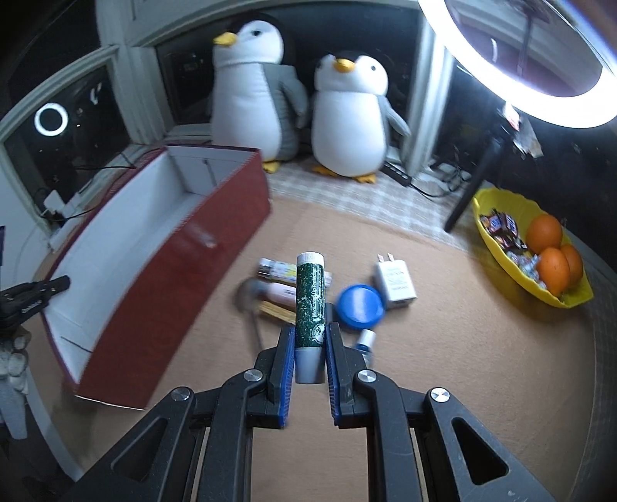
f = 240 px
Question: Which is at less depth: the blue round lid @ (361,307) or the red box @ (185,247)?
Answer: The red box is closest.

Question: In this picture, how far from the camera is the white charger plug @ (395,284)?
Answer: Close to 0.235 metres.

Question: How wide does the white charger plug @ (395,284) measure?
Answer: Best guess: 0.041 metres.

Question: What is the distance between the pink tube @ (280,291) and the red box @ (185,247), measured point to point?
Answer: approx 0.103 metres

Question: Which one is closer up, the pink tube @ (280,291) or the green lip balm tube @ (309,301)?
Answer: That's the green lip balm tube.

